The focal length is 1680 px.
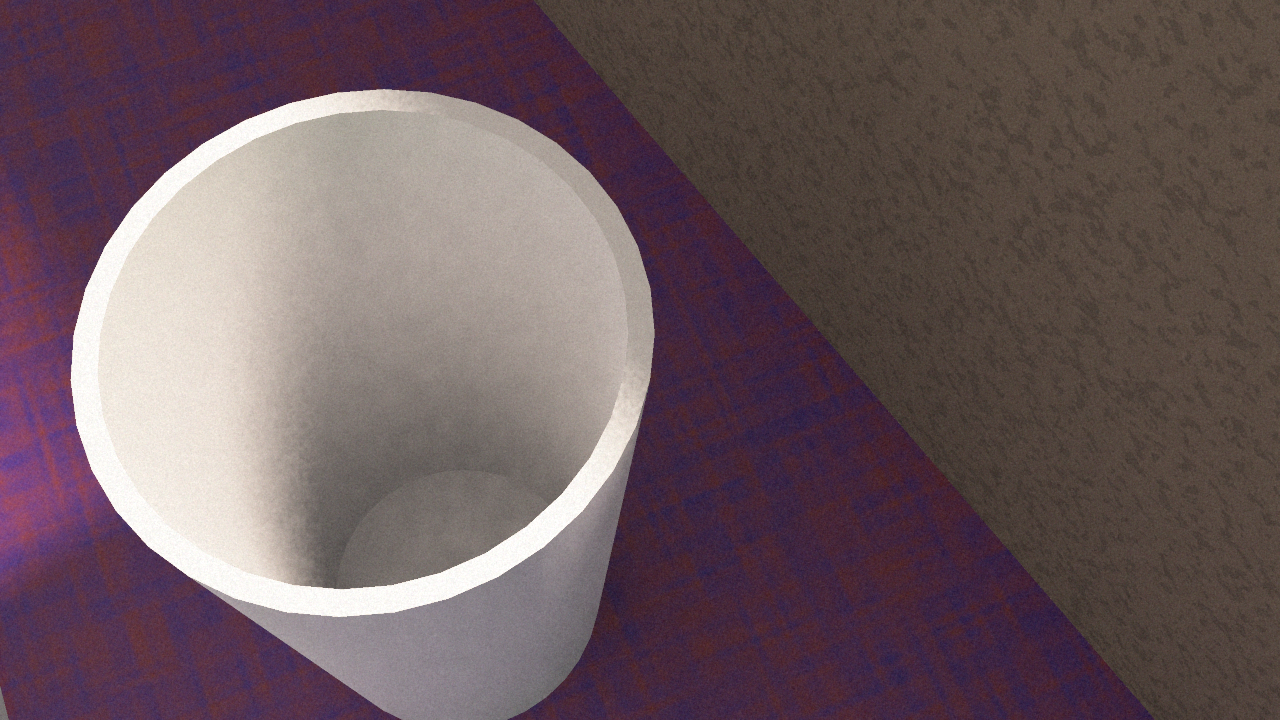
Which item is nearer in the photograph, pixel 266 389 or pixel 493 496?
pixel 266 389

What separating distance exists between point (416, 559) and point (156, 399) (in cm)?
8.1

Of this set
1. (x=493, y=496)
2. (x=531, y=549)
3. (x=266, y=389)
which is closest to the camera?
(x=531, y=549)

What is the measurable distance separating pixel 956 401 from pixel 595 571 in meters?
0.073

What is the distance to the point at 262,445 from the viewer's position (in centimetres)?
24.2

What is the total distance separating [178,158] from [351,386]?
88 millimetres

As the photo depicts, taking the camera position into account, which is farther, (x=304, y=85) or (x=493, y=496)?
(x=304, y=85)

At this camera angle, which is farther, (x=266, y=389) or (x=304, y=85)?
(x=304, y=85)

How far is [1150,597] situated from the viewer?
246 millimetres

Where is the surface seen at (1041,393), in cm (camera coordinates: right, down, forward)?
(5.7, 0.5, 23.9)

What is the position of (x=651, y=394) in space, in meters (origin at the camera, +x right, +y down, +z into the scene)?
(0.002, 0.006, 0.296)

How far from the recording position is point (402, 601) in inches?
7.02

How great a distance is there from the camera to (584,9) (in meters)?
0.310

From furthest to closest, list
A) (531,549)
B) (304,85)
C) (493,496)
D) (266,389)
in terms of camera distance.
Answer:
(304,85)
(493,496)
(266,389)
(531,549)

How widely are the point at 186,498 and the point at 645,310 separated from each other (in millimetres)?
64

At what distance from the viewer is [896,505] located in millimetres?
287

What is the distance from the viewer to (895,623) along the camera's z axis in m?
0.278

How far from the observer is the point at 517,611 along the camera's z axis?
201 millimetres

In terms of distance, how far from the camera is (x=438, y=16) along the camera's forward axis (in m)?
0.331

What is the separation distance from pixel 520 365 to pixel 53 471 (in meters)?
0.096

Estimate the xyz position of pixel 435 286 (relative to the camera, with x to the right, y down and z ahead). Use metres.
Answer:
(-0.029, -0.010, 0.237)

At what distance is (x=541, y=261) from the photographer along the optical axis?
0.220 m

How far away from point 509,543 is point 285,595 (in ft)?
0.080
